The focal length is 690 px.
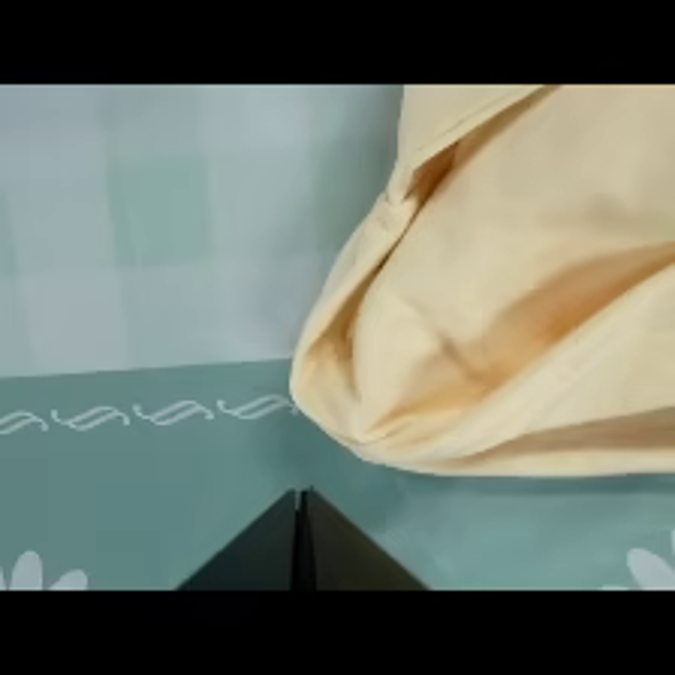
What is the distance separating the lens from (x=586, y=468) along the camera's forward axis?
0.276 metres

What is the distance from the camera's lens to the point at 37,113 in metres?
0.262

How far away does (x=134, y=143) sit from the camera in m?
0.264

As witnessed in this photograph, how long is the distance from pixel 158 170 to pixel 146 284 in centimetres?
4.5

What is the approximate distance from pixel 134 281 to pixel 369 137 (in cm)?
10.8

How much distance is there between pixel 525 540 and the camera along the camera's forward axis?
293 millimetres

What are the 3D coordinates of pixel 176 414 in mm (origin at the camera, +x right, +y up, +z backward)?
(-49, -16, -291)

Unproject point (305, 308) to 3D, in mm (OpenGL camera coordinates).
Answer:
(5, 27, -276)

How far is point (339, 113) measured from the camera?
25.6 cm

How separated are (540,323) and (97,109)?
18.8cm

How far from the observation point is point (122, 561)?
30.8 cm

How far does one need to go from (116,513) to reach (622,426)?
215 millimetres

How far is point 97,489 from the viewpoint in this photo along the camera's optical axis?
0.301 metres

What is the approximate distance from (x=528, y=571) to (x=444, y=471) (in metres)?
0.063

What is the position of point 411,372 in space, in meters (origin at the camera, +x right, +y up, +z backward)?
(0.047, 0.001, -0.273)

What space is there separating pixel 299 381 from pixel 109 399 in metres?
0.081

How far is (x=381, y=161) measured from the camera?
26.0 cm

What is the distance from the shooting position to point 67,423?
294 mm
